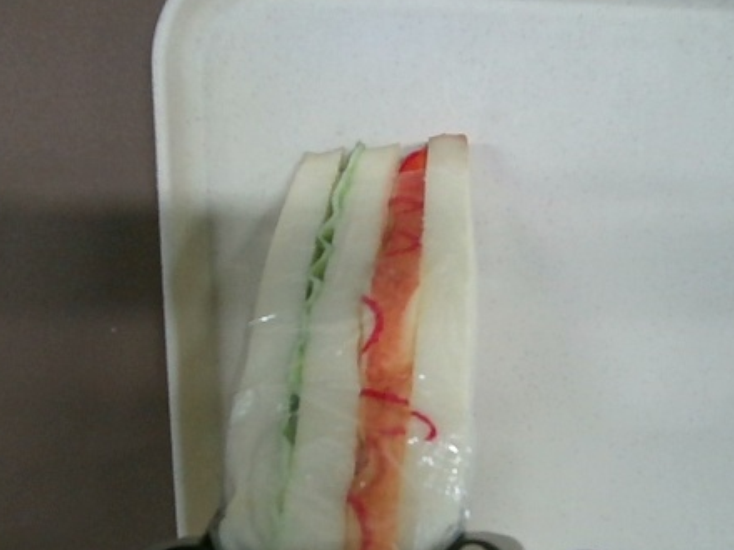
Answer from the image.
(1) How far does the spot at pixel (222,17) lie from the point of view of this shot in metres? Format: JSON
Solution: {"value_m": 0.185}
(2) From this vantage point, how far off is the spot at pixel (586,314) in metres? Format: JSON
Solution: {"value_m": 0.198}
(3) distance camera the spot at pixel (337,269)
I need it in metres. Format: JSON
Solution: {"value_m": 0.142}
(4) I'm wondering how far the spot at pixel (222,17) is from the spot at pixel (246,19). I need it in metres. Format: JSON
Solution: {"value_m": 0.006}
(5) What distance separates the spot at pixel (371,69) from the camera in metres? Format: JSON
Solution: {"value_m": 0.187}
